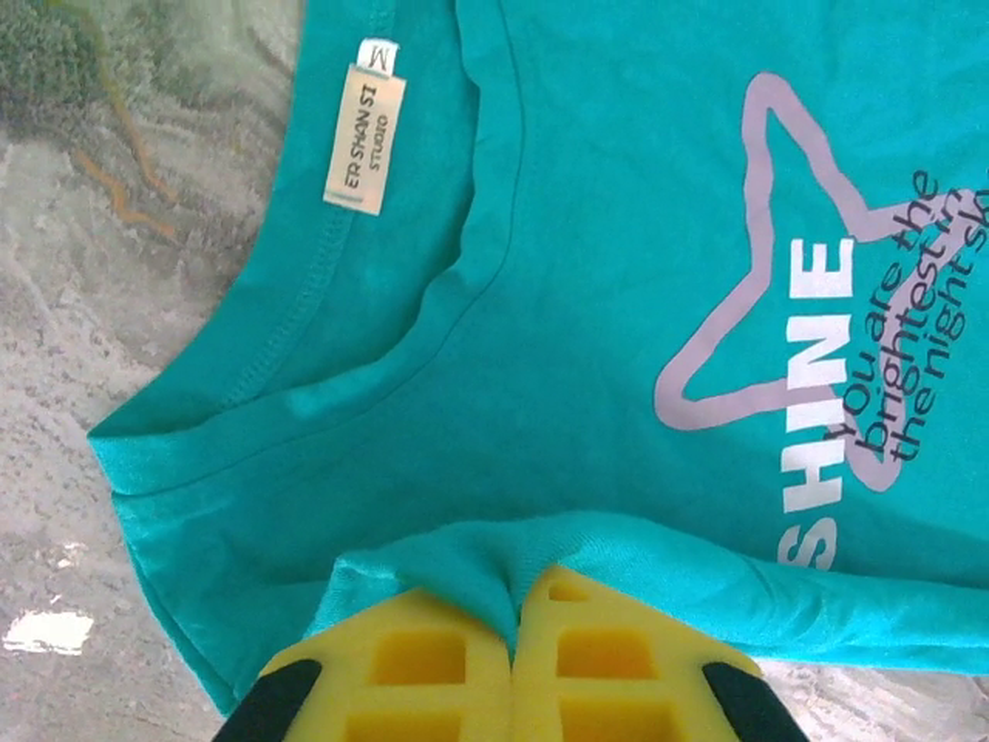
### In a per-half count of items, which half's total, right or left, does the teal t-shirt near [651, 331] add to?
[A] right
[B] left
[A]

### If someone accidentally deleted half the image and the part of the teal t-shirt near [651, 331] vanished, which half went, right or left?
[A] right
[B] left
[A]

